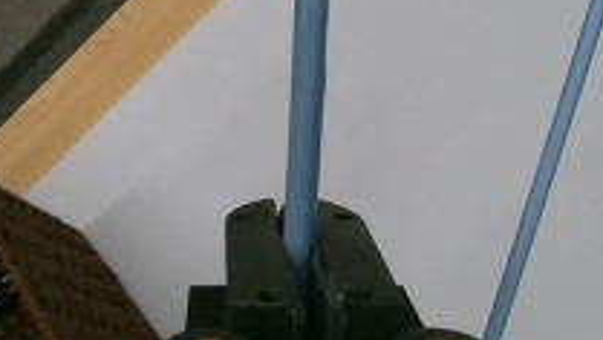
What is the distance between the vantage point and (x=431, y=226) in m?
0.350

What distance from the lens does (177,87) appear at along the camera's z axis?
44.1cm

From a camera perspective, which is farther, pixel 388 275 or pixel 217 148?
pixel 217 148

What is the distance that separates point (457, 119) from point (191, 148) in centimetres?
16.8

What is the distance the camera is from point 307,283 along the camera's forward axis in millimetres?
95

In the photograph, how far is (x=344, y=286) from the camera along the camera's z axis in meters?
0.083

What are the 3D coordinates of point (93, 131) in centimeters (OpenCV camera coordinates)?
(-15.3, -2.9, 44.8)

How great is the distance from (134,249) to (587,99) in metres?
0.277

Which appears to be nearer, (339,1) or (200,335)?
(200,335)

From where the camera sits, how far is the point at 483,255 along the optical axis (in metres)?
0.336

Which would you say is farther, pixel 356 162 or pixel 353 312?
pixel 356 162

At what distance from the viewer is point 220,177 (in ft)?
1.316

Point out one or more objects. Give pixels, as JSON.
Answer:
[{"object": "blue wire", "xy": [307, 87]}]

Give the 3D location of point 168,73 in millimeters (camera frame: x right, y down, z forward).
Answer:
(-96, -69, 449)

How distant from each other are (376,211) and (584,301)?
11.2cm

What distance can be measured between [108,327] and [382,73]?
0.221 meters

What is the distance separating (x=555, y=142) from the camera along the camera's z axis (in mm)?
341

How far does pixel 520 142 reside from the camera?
0.354 metres
